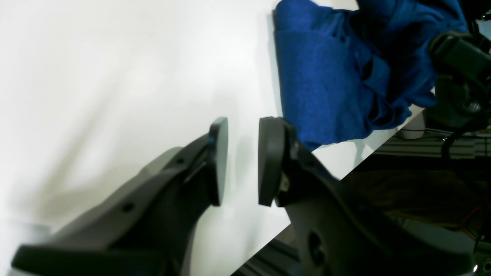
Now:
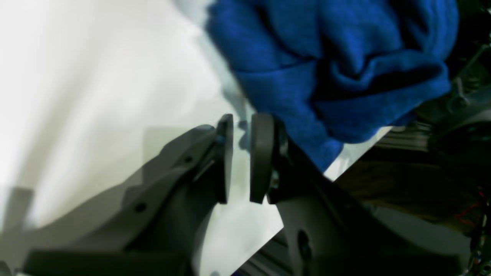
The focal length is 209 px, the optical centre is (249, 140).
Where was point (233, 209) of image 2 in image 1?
[228, 216]
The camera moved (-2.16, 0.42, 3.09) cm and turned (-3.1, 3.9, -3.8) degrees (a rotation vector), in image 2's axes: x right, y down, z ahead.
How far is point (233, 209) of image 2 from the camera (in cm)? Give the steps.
Match in image 1: (228, 216)
Lens distortion: small
Without the rotation = (228, 216) rotated by (3.1, -3.9, 3.8) degrees = (209, 202)
Shift in x = 209 - 233 = -24 px
Pixels from centre = 209 - 249 = -40 px
Depth = (focal length × move right - pixels from centre × move ahead) / shift = (209 × (-2.16) - (-40) × 3.09) / (-24) = (-451.44 - (-123.6)) / (-24) = -327.84 / (-24) = 13.7 cm
